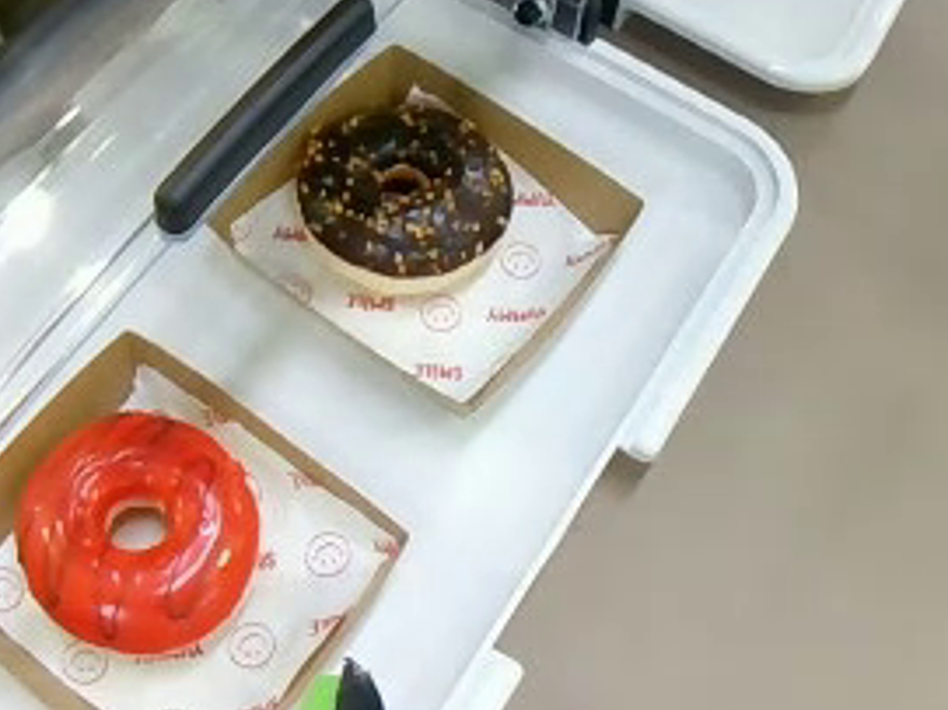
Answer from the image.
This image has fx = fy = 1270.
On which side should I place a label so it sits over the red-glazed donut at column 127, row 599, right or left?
left
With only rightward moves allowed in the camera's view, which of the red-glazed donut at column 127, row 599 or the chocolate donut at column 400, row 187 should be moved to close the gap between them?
the red-glazed donut
